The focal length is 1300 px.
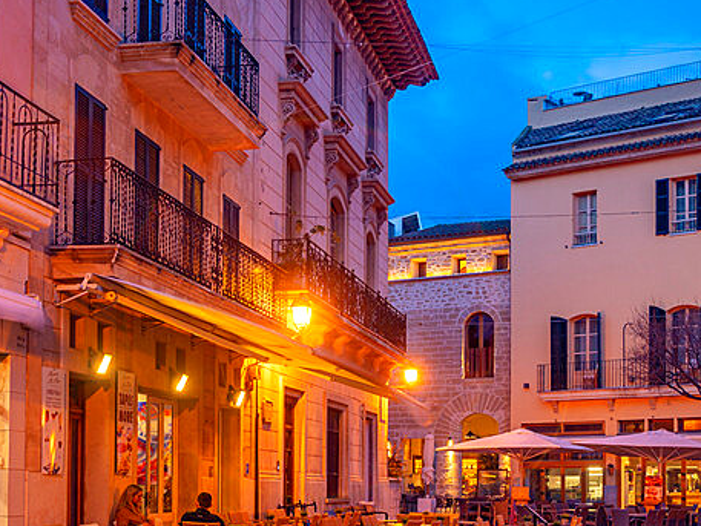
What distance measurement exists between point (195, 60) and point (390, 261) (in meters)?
31.5

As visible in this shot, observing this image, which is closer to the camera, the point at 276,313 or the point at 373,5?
the point at 276,313

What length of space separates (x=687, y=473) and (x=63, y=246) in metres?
27.0

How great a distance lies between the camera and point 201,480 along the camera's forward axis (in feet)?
62.3

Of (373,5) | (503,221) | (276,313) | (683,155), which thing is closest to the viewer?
(276,313)

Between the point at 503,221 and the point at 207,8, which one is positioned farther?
the point at 503,221

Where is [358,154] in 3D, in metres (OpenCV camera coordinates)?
(0.16, -2.38, 28.46)

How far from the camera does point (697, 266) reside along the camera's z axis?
37829 mm

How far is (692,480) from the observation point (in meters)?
37.0

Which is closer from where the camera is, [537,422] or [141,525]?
[141,525]

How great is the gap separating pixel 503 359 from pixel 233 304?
80.9 ft

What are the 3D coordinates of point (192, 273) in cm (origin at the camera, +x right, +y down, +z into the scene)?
(-211, 14, 1723)

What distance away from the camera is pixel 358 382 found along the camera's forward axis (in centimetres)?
2364

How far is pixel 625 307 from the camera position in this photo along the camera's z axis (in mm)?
38721

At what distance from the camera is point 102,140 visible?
1561cm

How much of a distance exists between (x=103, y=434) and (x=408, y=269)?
1256 inches

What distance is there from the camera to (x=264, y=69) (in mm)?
22105

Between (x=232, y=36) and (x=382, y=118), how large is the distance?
13106 mm

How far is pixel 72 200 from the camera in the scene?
14547 millimetres

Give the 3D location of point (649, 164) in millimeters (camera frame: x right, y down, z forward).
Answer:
(8820, -2890, 38964)

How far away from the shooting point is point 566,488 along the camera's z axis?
39.4 meters

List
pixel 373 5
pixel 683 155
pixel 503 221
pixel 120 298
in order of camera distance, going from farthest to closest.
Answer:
pixel 503 221 → pixel 683 155 → pixel 373 5 → pixel 120 298

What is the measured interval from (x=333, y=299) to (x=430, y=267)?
2294cm
